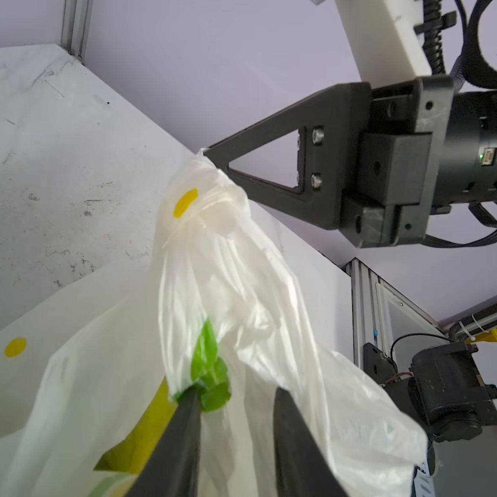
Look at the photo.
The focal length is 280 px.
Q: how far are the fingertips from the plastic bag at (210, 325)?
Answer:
The distance separating the plastic bag at (210, 325) from the fingertips is 2.8cm.
